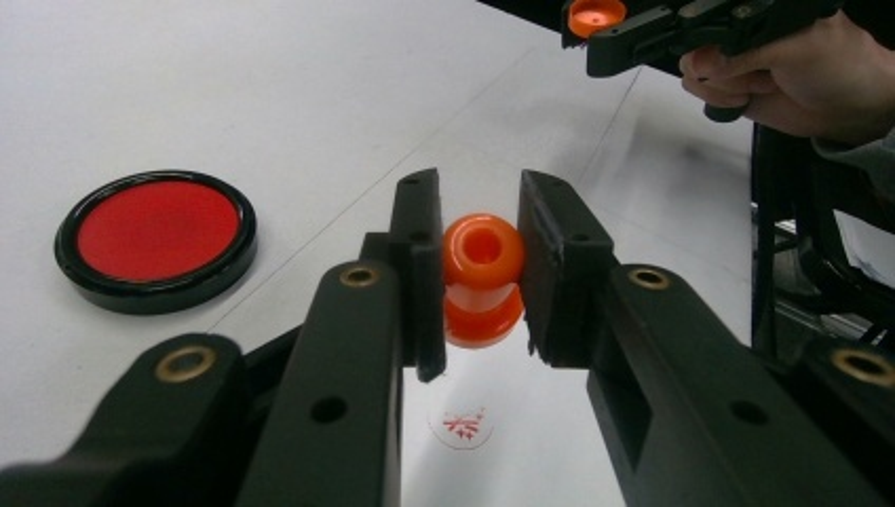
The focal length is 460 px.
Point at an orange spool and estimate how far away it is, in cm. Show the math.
Location: (482, 250)
Edges: (483, 214), (483, 345)
Size in pixels = 345 − 214 = 131 px
Real size ≈ 3.0 cm
Depth = focal length × real size ÷ size in pixels = 460 × 3.0 ÷ 131 = 10.5 cm
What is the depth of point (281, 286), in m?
0.186
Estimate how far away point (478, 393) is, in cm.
17.1
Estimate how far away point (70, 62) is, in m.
0.259
